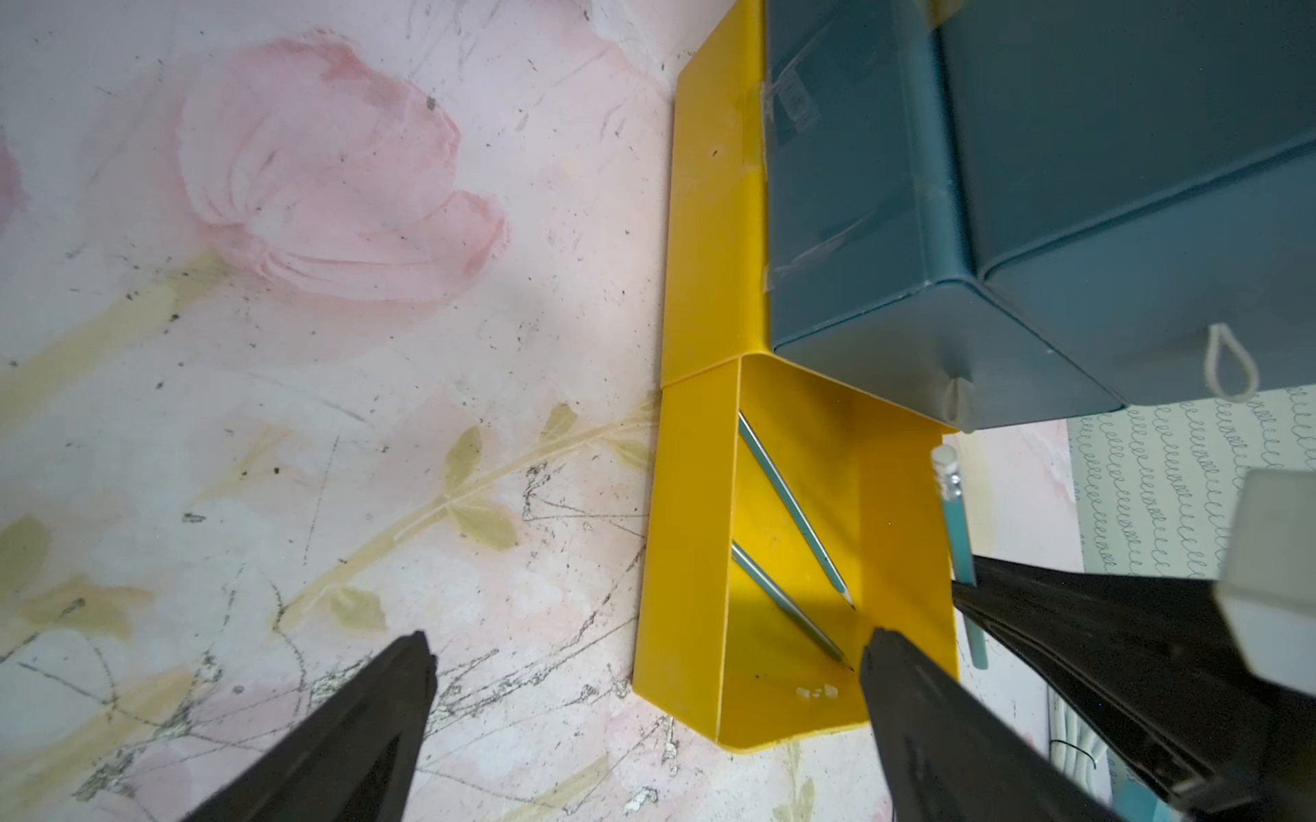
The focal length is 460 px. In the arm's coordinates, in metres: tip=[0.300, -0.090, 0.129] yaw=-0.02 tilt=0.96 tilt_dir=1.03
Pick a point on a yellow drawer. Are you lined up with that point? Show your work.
Yellow drawer: at (694, 533)
Going straight down, the gripper lands at: (486, 616)
Error right in the image ~ 0.072 m
Error up in the image ~ 0.029 m
Image right, in the arm's axes = (cos(yaw), sin(yaw)) = (cos(-0.02), sin(-0.02)) = (1.000, -0.020)
Image up, in the arm's axes = (-sin(yaw), cos(yaw)) = (0.020, 1.000)
Move = error right * image right + error up * image up = 0.072 * (1.000, -0.020) + 0.029 * (0.020, 1.000) = (0.073, 0.028) m
Target = tip + move = (0.300, -0.090) + (0.073, 0.028) = (0.373, -0.062) m
Length of the move = sqrt(0.073**2 + 0.028**2) = 0.078 m
Lined up (within 0.02 m)? 0.078 >= 0.02, so no
